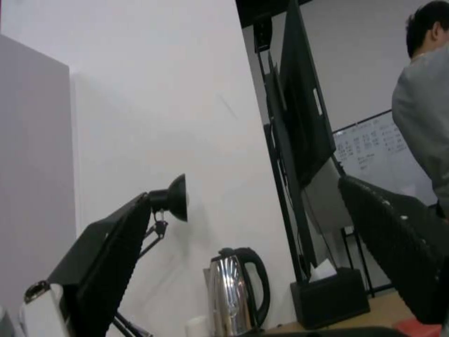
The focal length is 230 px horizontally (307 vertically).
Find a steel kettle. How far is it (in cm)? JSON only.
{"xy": [234, 315], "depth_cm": 69.4}
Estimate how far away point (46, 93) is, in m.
0.988
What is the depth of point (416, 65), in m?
1.139
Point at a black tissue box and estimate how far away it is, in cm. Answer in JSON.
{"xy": [325, 302], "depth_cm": 68.5}
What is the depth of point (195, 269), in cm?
87.3
